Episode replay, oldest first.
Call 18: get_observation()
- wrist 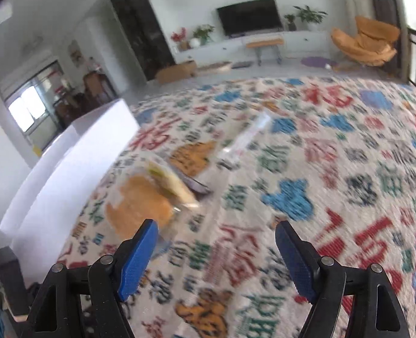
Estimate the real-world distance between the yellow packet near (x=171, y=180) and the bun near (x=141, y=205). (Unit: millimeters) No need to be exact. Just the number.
44
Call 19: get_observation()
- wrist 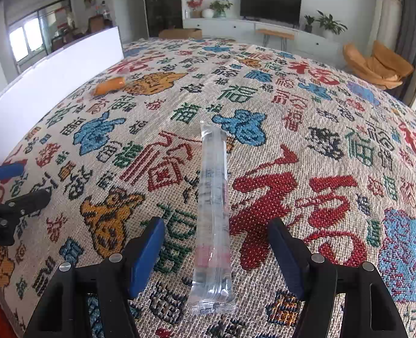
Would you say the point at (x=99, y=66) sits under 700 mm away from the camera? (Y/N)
Y.
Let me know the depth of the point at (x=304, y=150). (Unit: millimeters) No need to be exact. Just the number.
163
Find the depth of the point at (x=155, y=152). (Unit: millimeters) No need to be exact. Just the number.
165
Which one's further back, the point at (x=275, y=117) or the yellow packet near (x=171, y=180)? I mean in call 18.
point at (x=275, y=117)
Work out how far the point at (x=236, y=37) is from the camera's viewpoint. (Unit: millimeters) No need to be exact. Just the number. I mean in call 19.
2171
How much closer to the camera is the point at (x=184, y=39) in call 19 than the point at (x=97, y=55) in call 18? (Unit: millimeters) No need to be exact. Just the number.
2589
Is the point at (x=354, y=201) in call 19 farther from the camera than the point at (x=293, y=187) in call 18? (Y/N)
N.
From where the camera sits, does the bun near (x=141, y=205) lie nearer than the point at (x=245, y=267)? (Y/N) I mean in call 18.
N.
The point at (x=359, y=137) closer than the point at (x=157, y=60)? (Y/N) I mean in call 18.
Y.
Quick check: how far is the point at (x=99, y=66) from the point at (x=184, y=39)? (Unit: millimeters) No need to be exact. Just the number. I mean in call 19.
293
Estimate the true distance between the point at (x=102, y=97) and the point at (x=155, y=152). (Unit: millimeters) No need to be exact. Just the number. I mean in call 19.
183
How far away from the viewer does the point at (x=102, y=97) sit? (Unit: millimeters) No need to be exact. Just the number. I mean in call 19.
254
